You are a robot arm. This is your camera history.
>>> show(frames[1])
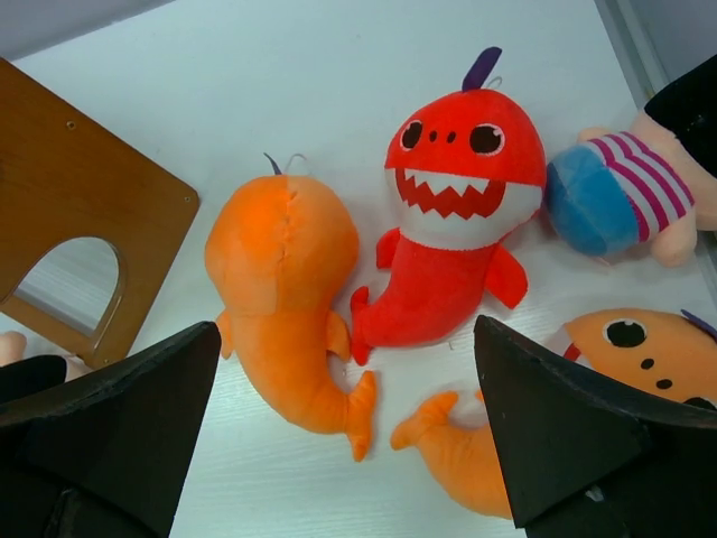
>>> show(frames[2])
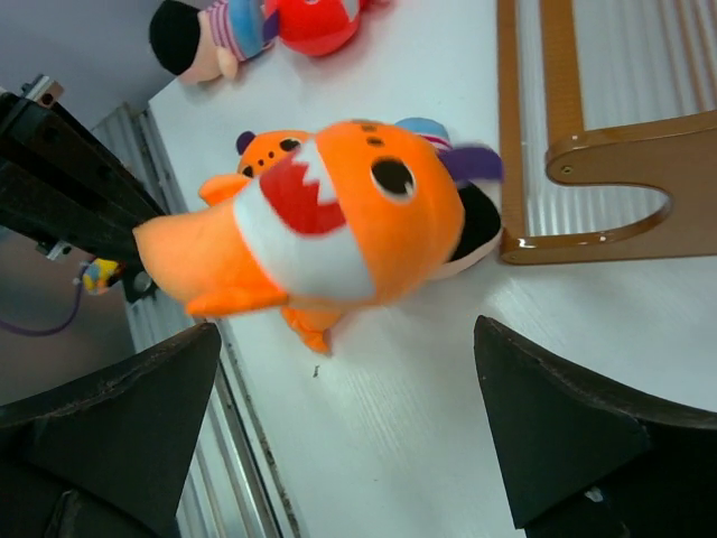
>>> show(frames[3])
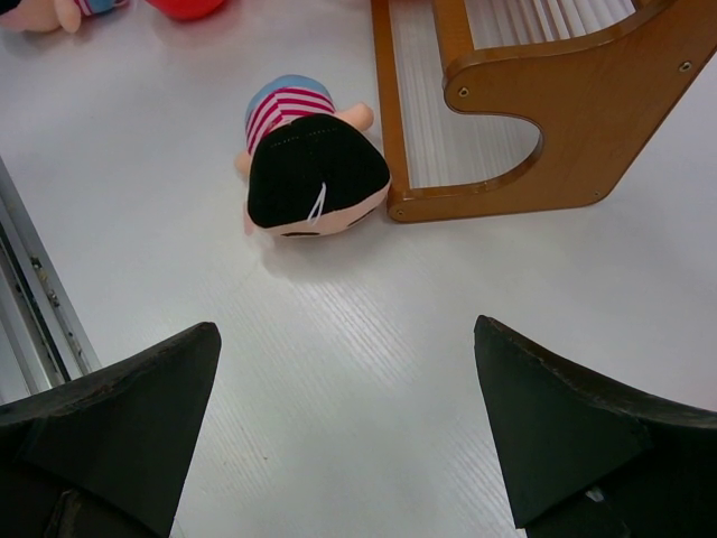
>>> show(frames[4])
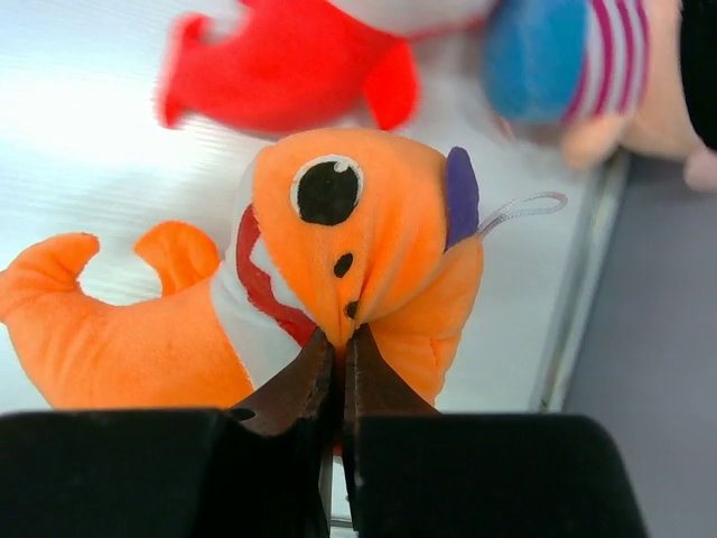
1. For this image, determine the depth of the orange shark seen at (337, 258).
about 12.2 centimetres
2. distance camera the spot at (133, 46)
about 25.5 centimetres
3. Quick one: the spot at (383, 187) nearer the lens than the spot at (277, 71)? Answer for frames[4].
yes
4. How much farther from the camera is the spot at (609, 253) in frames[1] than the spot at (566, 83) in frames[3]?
5.2 centimetres
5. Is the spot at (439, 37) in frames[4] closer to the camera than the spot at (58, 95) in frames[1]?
yes
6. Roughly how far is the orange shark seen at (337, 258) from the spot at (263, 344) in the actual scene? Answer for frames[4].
about 4.5 centimetres
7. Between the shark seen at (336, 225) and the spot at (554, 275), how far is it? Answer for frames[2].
about 25.9 centimetres
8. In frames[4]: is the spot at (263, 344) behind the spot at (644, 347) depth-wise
no
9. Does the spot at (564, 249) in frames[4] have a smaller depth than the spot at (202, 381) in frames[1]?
no
